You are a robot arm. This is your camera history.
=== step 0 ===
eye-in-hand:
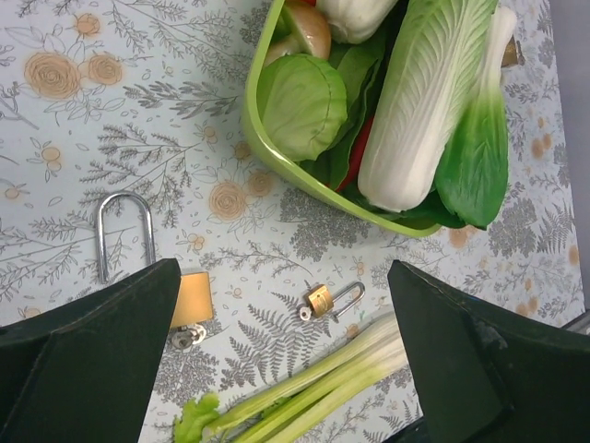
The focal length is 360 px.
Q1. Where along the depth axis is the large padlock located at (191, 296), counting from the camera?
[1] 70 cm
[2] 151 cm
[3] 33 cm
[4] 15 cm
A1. 3

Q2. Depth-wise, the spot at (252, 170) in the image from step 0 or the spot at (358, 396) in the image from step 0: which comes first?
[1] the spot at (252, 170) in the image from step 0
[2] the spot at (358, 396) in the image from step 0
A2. 1

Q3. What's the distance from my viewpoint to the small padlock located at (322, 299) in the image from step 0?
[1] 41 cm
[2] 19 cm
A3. 1

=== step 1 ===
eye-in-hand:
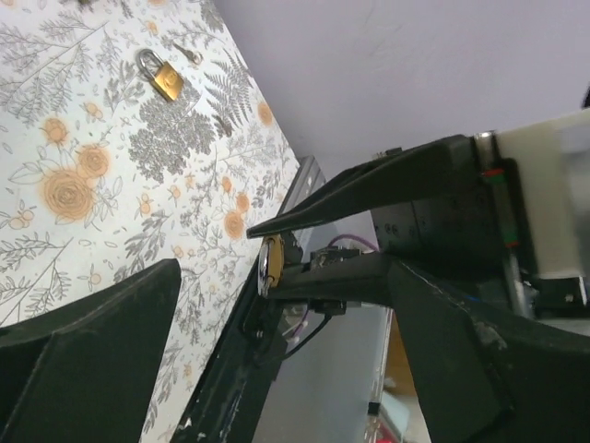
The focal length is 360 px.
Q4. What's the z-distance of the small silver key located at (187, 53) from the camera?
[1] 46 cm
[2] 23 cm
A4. 1

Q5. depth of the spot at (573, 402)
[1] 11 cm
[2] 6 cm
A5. 2

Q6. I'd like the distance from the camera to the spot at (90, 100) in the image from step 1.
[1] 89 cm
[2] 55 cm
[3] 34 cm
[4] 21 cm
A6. 3

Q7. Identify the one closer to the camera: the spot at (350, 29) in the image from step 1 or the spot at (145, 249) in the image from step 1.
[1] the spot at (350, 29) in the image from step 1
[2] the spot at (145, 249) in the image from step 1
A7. 2

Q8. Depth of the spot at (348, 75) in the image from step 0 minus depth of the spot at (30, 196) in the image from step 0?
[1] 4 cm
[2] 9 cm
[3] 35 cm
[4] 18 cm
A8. 2

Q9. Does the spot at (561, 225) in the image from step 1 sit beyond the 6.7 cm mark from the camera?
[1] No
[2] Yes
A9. 2

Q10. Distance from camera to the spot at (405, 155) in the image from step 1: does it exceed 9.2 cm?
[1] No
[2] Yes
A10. 2

